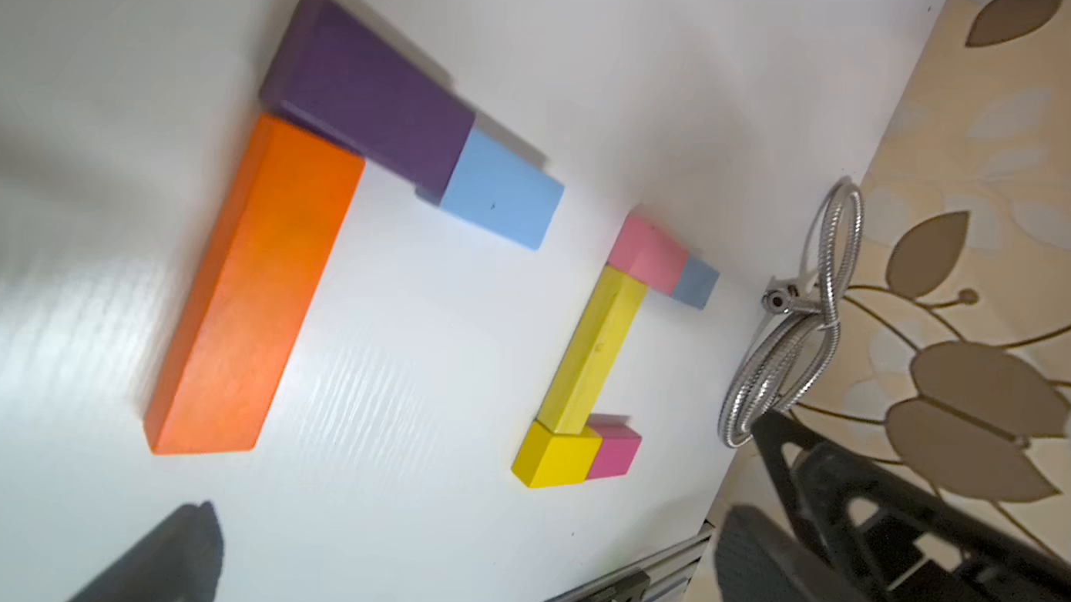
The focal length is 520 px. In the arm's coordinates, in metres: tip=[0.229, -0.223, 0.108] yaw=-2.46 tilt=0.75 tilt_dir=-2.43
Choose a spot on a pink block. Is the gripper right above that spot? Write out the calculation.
Pink block: pixel (649, 255)
Where the gripper would land: (281, 335)
Error right in the picture ≈ 0.194 m
Error up in the picture ≈ -0.042 m, ignoring height (the point only appears above the landing spot because of the viewpoint)
Picture right, in the arm's axes = (cos(yaw), sin(yaw)) = (cos(-2.46), sin(-2.46)) = (-0.777, -0.630)
Picture up, in the arm's axes = (-sin(yaw), cos(yaw)) = (0.630, -0.777)
Move = error right × picture right + error up × picture up = 0.194 × (-0.777, -0.630) + (-0.042) × (0.630, -0.777) = (-0.177, -0.090) m
Goal = tip + move = (0.229, -0.223) + (-0.177, -0.090) = (0.052, -0.313) m
Distance to move = √((-0.177)² + (-0.090)²) = 0.199 m
Lined up (within 0.02 m)? 0.199 ≥ 0.02, so no
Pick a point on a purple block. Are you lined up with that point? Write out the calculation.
Purple block: pixel (345, 85)
Where the gripper would land: (281, 335)
Error right in the picture ≈ 0.027 m
Error up in the picture ≈ 0.062 m
Picture right, in the arm's axes = (cos(yaw), sin(yaw)) = (cos(-2.46), sin(-2.46)) = (-0.777, -0.630)
Picture up, in the arm's axes = (-sin(yaw), cos(yaw)) = (0.630, -0.777)
Move = error right × picture right + error up × picture up = 0.027 × (-0.777, -0.630) + 0.062 × (0.630, -0.777) = (0.018, -0.065) m
Goal = tip + move = (0.229, -0.223) + (0.018, -0.065) = (0.247, -0.288) m
Distance to move = √(0.018² + (-0.065)²) = 0.067 m
Lined up (within 0.02 m)? 0.067 ≥ 0.02, so no
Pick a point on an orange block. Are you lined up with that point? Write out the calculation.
Orange block: pixel (283, 211)
Where the gripper would land: (281, 335)
Error right in the picture ≈ 0.006 m
Error up in the picture ≈ 0.033 m
Picture right, in the arm's axes = (cos(yaw), sin(yaw)) = (cos(-2.46), sin(-2.46)) = (-0.777, -0.630)
Picture up, in the arm's axes = (-sin(yaw), cos(yaw)) = (0.630, -0.777)
Move = error right × picture right + error up × picture up = 0.006 × (-0.777, -0.630) + 0.033 × (0.630, -0.777) = (0.016, -0.029) m
Goal = tip + move = (0.229, -0.223) + (0.016, -0.029) = (0.245, -0.252) m
Distance to move = √(0.016² + (-0.029)²) = 0.033 m
Lined up (within 0.02 m)? 0.033 ≥ 0.02, so no
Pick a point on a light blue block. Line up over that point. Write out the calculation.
Light blue block: pixel (499, 195)
Where the gripper would land: (281, 335)
Error right in the picture ≈ 0.083 m
Error up in the picture ≈ 0.019 m
Picture right, in the arm's axes = (cos(yaw), sin(yaw)) = (cos(-2.46), sin(-2.46)) = (-0.777, -0.630)
Picture up, in the arm's axes = (-sin(yaw), cos(yaw)) = (0.630, -0.777)
Move = error right × picture right + error up × picture up = 0.083 × (-0.777, -0.630) + 0.019 × (0.630, -0.777) = (-0.053, -0.067) m
Goal = tip + move = (0.229, -0.223) + (-0.053, -0.067) = (0.176, -0.290) m
Distance to move = √((-0.053)² + (-0.067)²) = 0.085 m
Lined up to begin with (within 0.02 m)? 0.085 ≥ 0.02, so no
